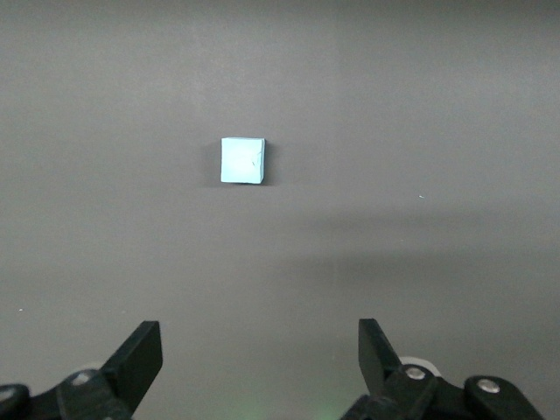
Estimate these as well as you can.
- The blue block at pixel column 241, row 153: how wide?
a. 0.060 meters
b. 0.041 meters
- a
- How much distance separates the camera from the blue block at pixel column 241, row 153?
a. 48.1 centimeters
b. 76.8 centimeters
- a
